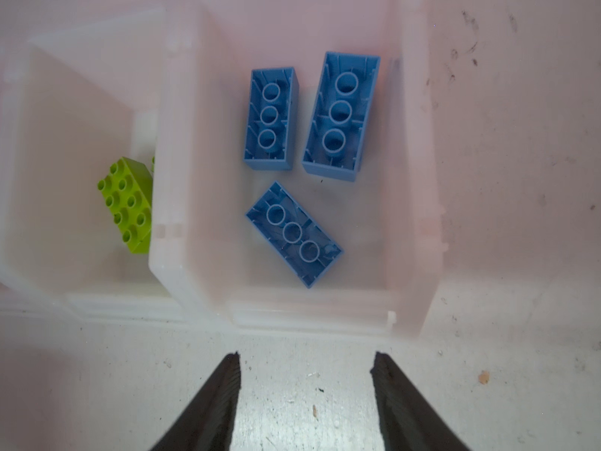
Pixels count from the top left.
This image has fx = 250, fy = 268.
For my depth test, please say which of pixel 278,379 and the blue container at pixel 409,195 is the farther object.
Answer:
Pixel 278,379
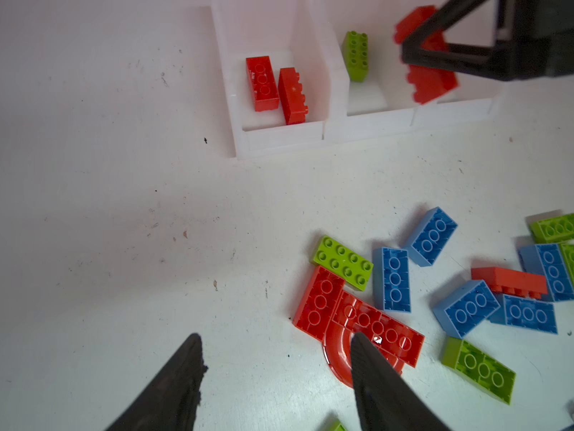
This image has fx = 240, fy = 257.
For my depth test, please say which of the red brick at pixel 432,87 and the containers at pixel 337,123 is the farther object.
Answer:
The containers
